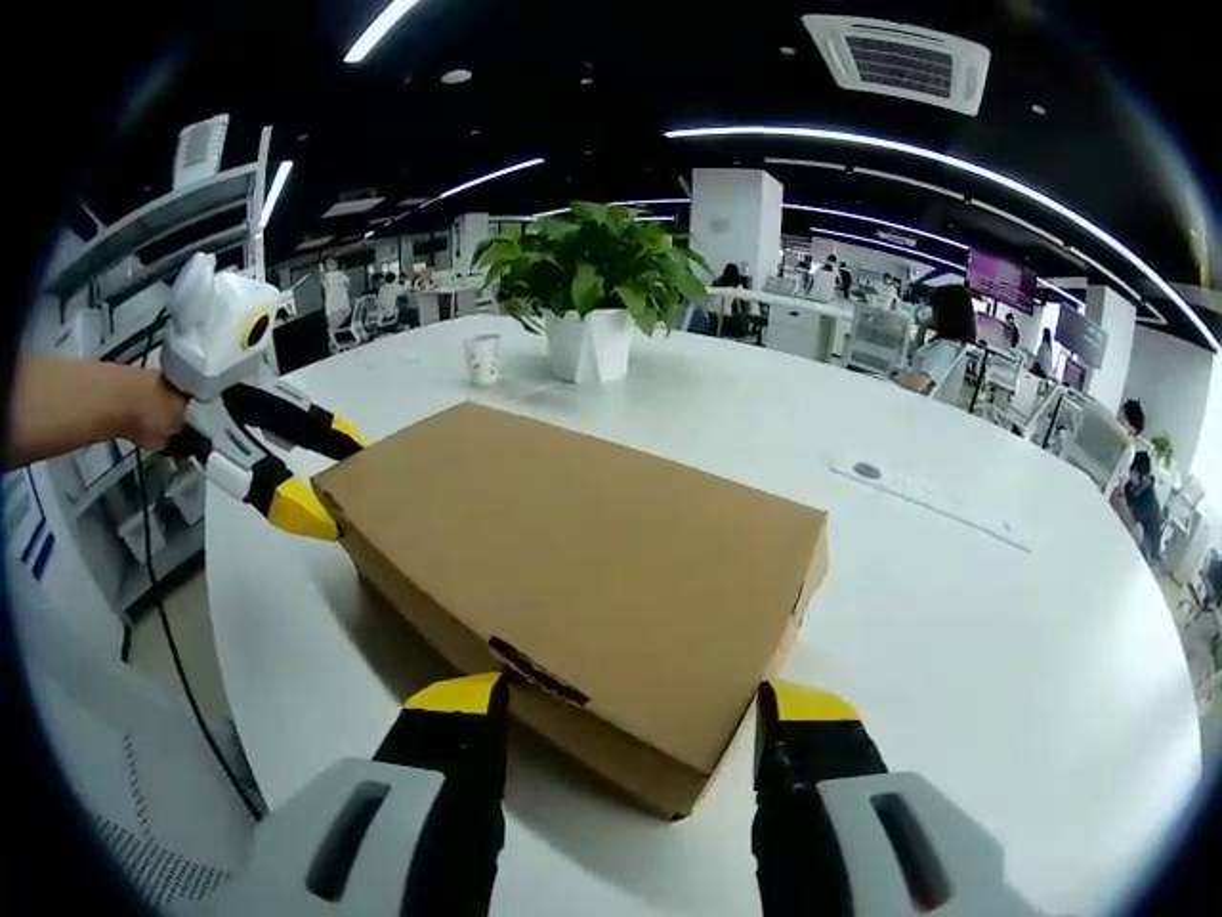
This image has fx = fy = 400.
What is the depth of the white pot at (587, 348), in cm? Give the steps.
Real size ≈ 13.5 cm
Edges: (548, 346), (629, 346)
Size in the image = 629 − 548 = 81 px
Depth = focal length × real size / size in the image = 400 × 13.5 / 81 = 66.7 cm
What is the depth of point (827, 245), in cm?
506.3
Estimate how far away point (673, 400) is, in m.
0.594
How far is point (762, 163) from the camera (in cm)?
362.2
